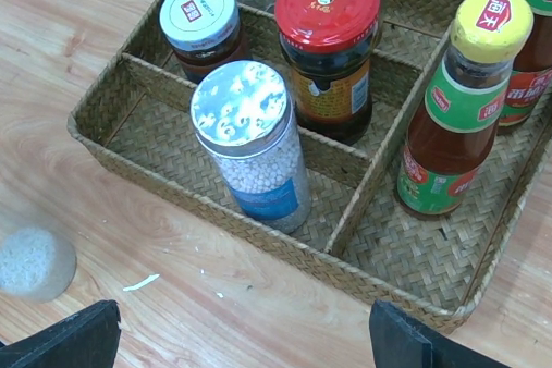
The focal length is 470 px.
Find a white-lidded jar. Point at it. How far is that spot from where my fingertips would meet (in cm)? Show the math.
Where the fingertips would meet: pixel (242, 311), depth ~ 14.9 cm
White-lidded jar: pixel (241, 110), depth ~ 25.9 cm
Forward = object depth - fingertip depth = 25.9 - 14.9 = 11.0 cm
Right of the fingertips ~ -0.5 cm
Down from the fingertips ~ -9.7 cm
Straight-line distance = sqrt(forward**2 + right**2 + down**2) = sqrt(11.0**2 + (-0.5)**2 + (-9.7)**2) = 14.7 cm
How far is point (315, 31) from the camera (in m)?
0.285
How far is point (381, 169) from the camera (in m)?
0.357
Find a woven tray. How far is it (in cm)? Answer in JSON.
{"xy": [399, 258], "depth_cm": 37.1}
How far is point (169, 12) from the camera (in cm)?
36.4
